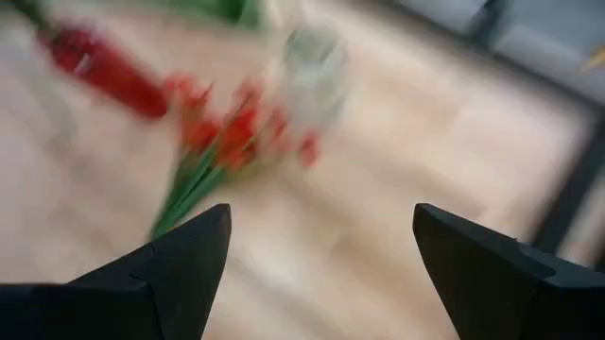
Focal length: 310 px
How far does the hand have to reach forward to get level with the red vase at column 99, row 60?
0.181 m more.
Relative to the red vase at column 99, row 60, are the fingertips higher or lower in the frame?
In the frame, the fingertips appear lower than the red vase at column 99, row 60.
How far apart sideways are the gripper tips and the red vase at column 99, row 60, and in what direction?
Roughly 0.184 m to the left.
